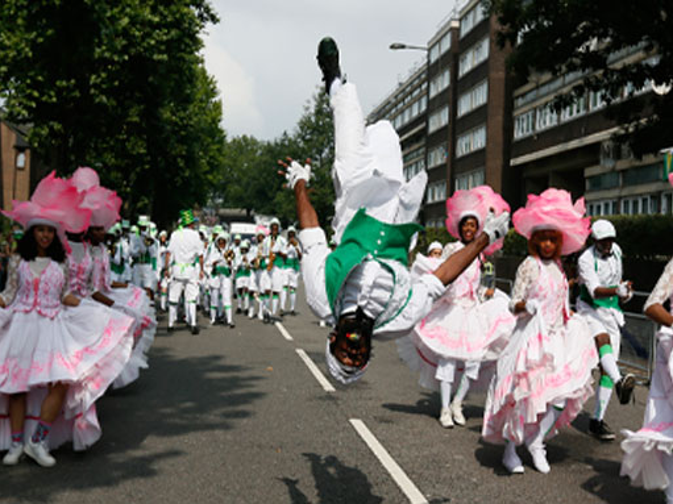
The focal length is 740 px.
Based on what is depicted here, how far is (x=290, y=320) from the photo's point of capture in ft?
60.7

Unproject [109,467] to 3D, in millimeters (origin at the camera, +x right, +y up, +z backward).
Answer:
(-1763, -1682, -5805)

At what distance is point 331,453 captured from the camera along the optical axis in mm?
6239

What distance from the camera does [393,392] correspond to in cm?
912

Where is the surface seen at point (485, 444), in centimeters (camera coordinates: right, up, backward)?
(137, -177, -682)

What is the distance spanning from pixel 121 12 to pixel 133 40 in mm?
877

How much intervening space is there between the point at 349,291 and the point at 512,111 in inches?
1755

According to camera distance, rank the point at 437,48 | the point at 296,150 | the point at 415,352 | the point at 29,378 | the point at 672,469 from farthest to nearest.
1. the point at 296,150
2. the point at 437,48
3. the point at 415,352
4. the point at 29,378
5. the point at 672,469

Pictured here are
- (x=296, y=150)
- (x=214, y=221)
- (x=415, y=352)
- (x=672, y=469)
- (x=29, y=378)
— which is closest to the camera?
(x=672, y=469)

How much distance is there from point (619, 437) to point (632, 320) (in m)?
4.49

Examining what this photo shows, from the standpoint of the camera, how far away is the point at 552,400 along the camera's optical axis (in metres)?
5.81

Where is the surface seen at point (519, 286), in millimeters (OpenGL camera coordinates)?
(1555, -291, -6288)

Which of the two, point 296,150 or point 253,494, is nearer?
point 253,494

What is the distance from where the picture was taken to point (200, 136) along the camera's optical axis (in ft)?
125

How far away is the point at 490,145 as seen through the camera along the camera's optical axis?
46.5m

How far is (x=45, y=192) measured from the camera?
6303mm

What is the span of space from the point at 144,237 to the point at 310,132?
53.9 metres

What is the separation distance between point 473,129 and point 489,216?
47945 millimetres

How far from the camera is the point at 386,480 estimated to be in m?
5.49

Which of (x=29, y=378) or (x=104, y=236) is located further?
(x=104, y=236)

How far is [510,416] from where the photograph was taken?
5.92m

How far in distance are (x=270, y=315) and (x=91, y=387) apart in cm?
1254

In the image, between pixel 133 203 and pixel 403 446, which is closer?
pixel 403 446
